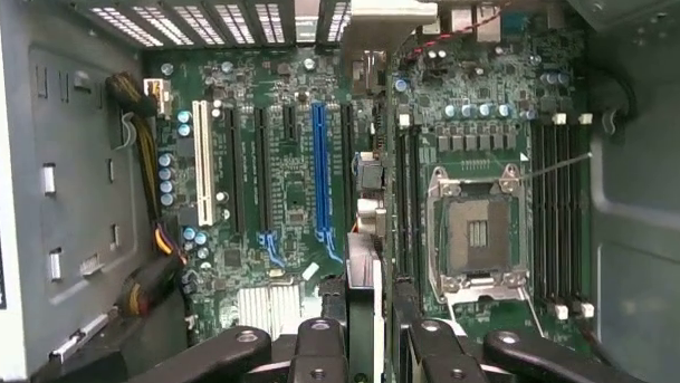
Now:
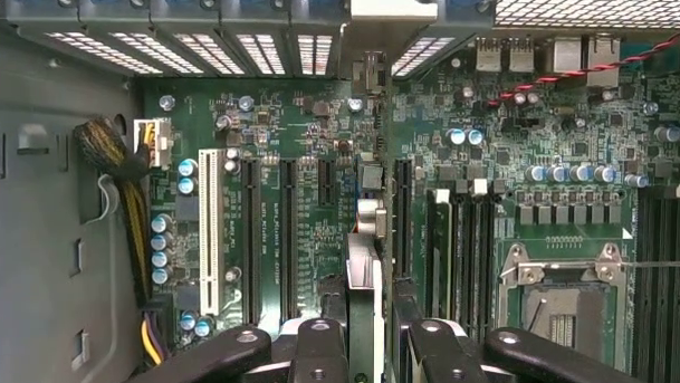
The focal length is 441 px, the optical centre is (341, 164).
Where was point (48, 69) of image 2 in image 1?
[89, 37]
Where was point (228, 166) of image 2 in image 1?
[215, 114]
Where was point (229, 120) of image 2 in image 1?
[214, 80]
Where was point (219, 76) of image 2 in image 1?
[205, 47]
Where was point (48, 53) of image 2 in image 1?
[90, 25]
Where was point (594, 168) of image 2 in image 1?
[495, 106]
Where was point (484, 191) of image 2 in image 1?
[407, 124]
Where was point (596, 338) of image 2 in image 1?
[504, 238]
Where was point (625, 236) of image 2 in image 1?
[523, 158]
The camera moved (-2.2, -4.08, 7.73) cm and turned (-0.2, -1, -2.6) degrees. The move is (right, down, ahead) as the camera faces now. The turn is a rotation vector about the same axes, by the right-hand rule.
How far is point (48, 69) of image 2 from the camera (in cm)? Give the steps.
Match in image 1: (89, 37)
Lens distortion: small
Without the rotation = (89, 37) rotated by (0.2, 1, 2.6) degrees = (105, 26)
Parallax in x = 105 - 48 = 57 px
Pixels from centre = 105 - 341 = -236 px
Depth = (focal length * move right - pixels from centre * move ahead) / parallax = (441 * (-2.2) - (-236) * 7.73) / 57 = (-970.2 - (-1824.28)) / 57 = 854.08 / 57 = 15.0 cm
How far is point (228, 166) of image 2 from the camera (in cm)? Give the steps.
Match in image 1: (215, 114)
Lens distortion: small
Without the rotation = (215, 114) rotated by (0.2, 1, 2.6) degrees = (226, 107)
Parallax in y = 107 - 166 = -59 px
Pixels from centre = 107 - 164 = -57 px
Depth = (focal length * move down - pixels from centre * move ahead) / parallax = (441 * (-4.08) - (-57) * 7.73) / (-59) = (-1799.28 - (-440.61)) / (-59) = -1358.67 / (-59) = 23.0 cm
